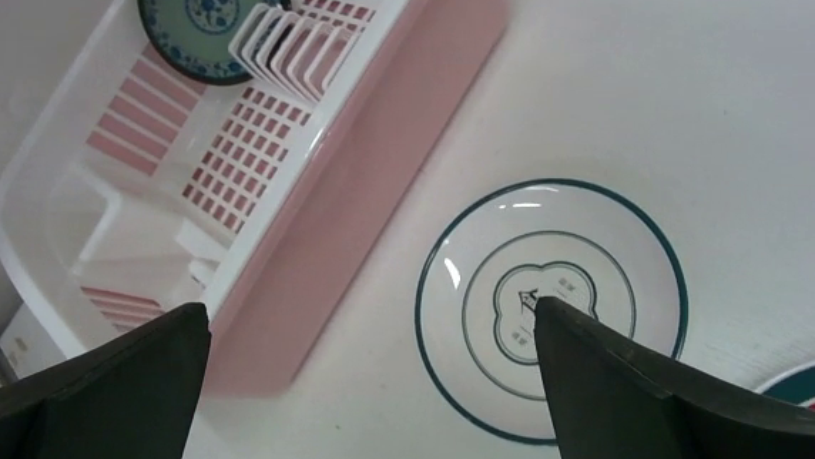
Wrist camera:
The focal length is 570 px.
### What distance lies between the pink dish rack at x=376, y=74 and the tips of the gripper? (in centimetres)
22.4

